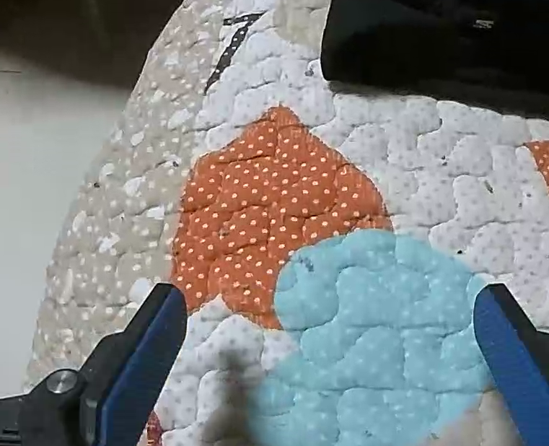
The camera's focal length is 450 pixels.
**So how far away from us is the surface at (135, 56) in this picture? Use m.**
The surface at (135, 56) sits about 0.734 m away.

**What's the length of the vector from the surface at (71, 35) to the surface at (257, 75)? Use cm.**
Around 77.3 cm.

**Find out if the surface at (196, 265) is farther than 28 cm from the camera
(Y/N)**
N

